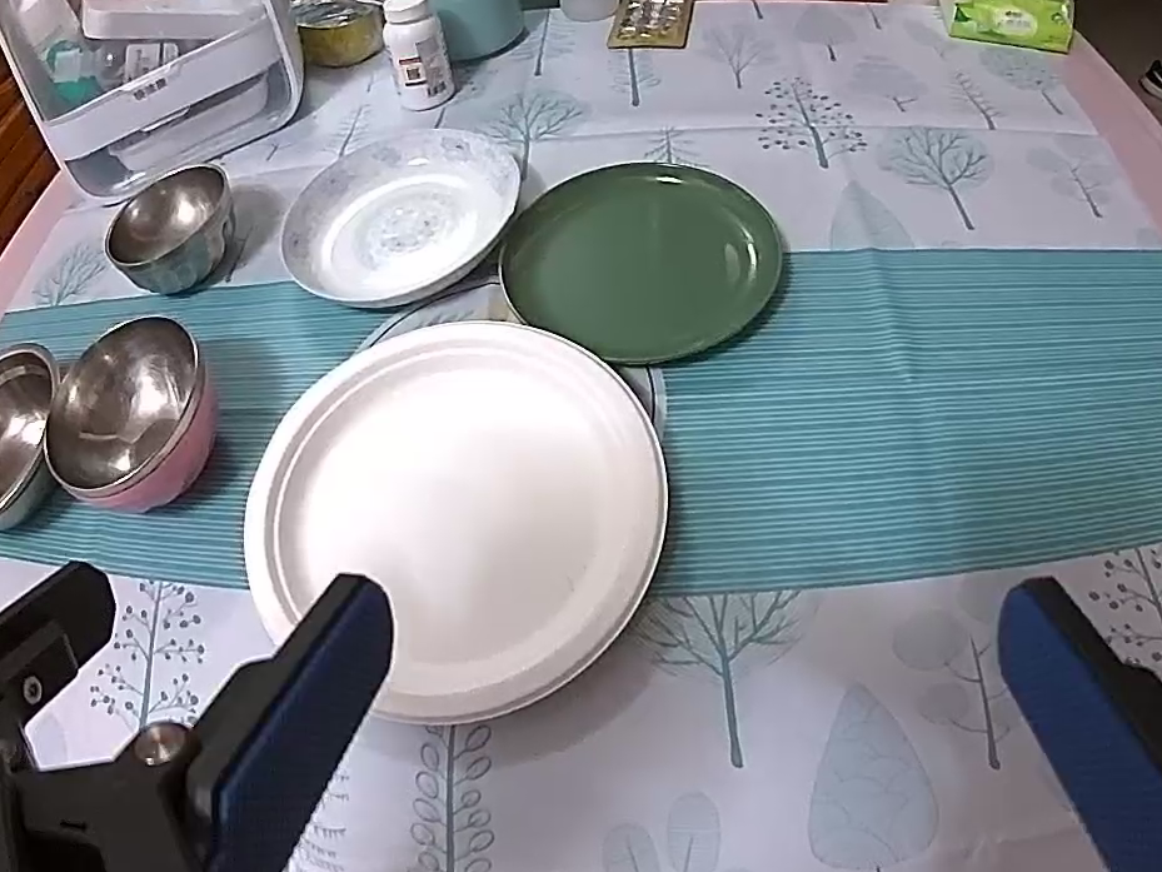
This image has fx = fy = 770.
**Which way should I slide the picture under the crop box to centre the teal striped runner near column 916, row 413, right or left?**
left

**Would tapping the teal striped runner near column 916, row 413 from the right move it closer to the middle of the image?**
yes

